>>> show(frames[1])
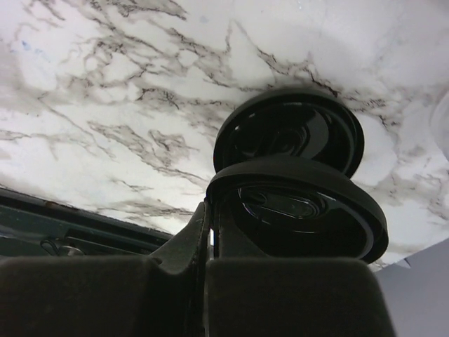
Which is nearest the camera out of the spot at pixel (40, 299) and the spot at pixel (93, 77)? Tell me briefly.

The spot at pixel (40, 299) is closer to the camera.

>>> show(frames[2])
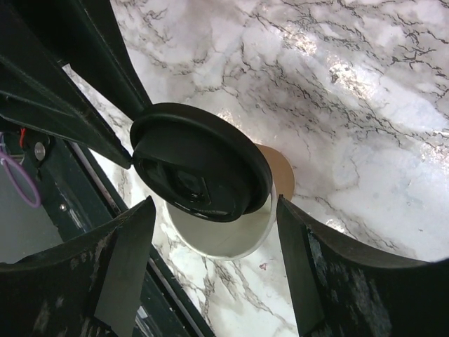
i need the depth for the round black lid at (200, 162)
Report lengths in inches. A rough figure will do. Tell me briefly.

It's 5 inches away.

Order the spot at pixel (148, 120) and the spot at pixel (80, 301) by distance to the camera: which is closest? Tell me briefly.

The spot at pixel (80, 301) is nearer.

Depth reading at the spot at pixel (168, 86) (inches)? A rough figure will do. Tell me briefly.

The depth is 12 inches.

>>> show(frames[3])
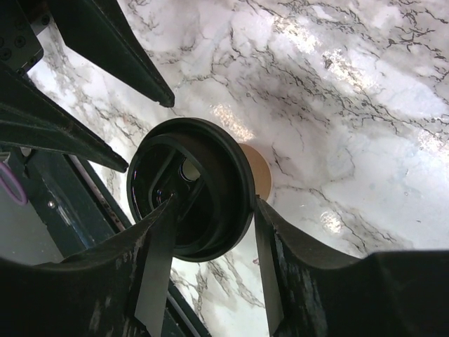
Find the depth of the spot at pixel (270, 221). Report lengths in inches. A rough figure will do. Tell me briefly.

It's 4 inches away.

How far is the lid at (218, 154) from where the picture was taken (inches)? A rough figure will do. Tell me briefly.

I'd estimate 6 inches.

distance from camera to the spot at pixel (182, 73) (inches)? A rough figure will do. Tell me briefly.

Its depth is about 11 inches.

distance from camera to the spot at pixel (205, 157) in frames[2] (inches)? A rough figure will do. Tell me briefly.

It's roughly 5 inches from the lens.

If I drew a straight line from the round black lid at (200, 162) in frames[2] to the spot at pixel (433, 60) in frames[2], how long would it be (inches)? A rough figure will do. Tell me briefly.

About 7 inches.

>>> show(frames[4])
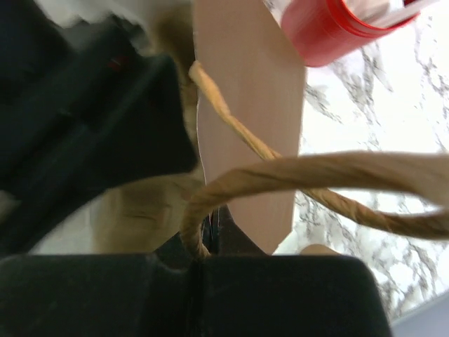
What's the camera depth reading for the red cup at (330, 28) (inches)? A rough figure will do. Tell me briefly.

12 inches, roughly.

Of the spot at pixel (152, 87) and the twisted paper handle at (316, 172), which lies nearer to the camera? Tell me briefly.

The twisted paper handle at (316, 172) is closest.

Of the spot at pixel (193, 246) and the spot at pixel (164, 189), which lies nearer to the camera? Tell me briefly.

I'd say the spot at pixel (193, 246).

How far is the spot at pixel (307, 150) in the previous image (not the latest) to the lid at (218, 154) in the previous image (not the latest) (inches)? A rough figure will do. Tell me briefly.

approx 4 inches

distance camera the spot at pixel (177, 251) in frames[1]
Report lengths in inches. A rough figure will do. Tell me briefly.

3 inches from the camera.

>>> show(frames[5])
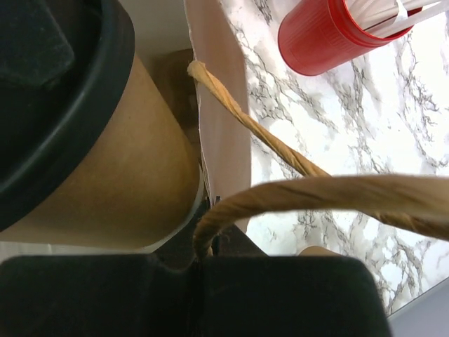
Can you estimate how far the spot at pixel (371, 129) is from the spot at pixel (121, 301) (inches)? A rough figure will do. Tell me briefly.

It's about 20 inches.

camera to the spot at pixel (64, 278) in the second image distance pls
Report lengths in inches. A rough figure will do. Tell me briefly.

Estimated at 3 inches.

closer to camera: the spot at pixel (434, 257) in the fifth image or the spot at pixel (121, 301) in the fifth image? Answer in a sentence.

I'd say the spot at pixel (121, 301) in the fifth image.

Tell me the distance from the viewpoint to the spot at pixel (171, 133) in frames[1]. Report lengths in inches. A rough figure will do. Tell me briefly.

The depth is 7 inches.

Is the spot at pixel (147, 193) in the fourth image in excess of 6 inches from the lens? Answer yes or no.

yes

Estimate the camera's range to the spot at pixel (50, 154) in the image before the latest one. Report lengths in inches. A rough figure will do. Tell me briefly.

Roughly 4 inches from the viewpoint.

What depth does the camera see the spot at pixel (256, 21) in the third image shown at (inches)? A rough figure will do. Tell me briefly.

Around 9 inches.

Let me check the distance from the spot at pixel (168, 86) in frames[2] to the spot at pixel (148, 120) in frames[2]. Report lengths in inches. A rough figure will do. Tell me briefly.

Approximately 7 inches.

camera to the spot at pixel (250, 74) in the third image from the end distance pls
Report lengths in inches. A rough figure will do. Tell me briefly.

That's 10 inches.

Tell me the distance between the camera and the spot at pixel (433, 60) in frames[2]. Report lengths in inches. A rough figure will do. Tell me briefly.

Estimated at 8 inches.

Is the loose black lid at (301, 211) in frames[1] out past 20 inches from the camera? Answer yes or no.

no

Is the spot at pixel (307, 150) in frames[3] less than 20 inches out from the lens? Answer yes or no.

yes

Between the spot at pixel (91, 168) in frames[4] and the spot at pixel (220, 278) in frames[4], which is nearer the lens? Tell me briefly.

The spot at pixel (220, 278) in frames[4] sits closer.

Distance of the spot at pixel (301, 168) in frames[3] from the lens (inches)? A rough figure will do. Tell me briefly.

It's roughly 9 inches from the lens.

